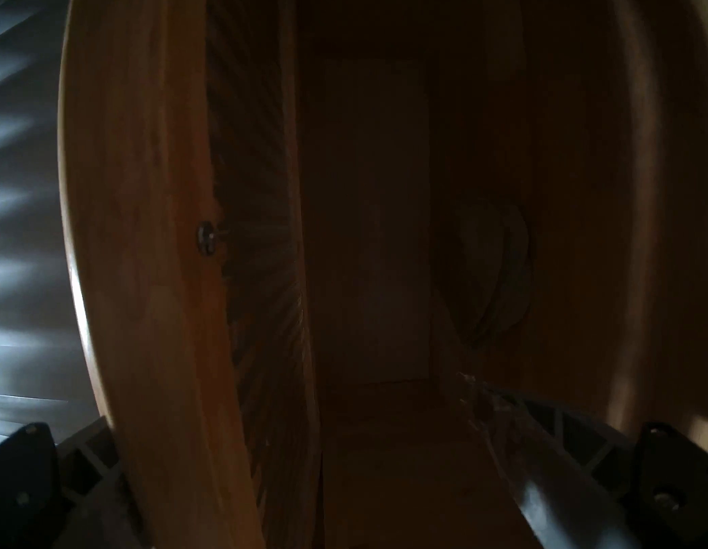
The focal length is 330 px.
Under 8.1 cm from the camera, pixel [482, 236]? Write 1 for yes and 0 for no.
0

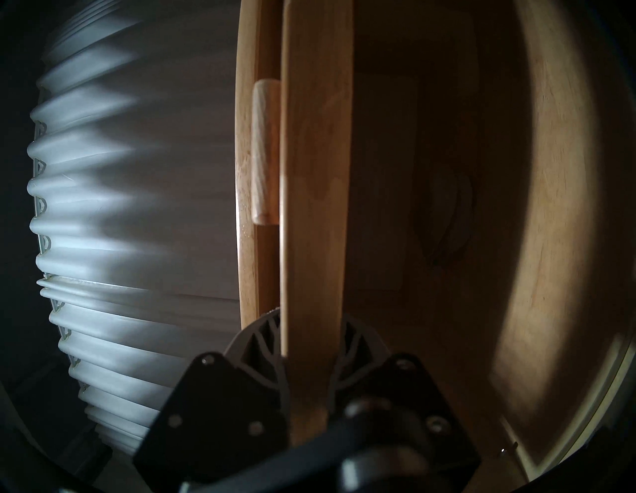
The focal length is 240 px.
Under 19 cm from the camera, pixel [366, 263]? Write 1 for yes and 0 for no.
0

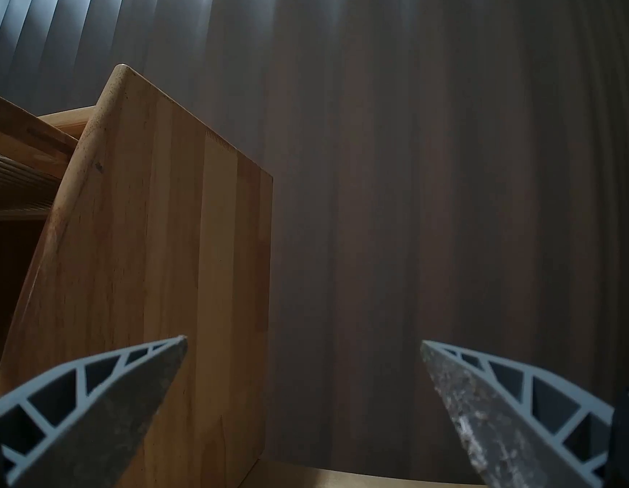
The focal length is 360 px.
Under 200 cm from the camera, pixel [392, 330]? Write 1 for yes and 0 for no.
1

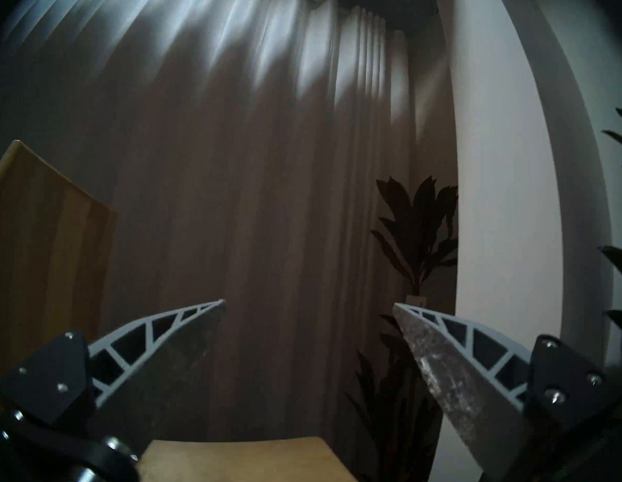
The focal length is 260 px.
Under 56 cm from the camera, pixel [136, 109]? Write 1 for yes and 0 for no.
0

